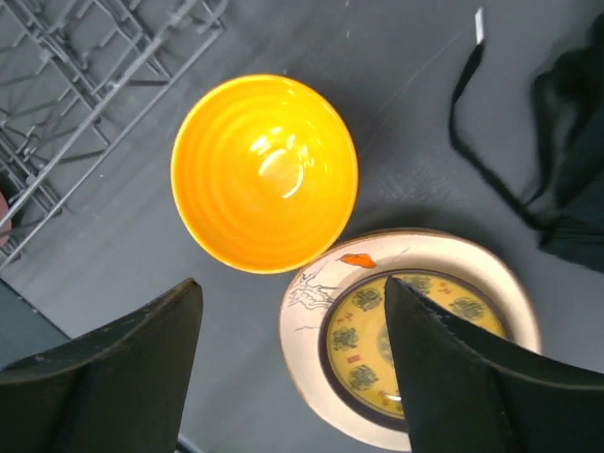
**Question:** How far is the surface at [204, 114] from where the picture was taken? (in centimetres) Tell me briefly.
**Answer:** The surface at [204, 114] sits about 26.9 cm away.

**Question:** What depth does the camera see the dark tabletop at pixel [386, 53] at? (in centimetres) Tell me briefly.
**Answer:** Close to 29.2 cm.

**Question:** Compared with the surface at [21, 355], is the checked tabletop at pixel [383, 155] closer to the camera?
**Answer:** The camera can't see the checked tabletop from here.

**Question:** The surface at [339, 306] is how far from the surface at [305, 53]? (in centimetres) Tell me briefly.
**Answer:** roughly 19.7 cm

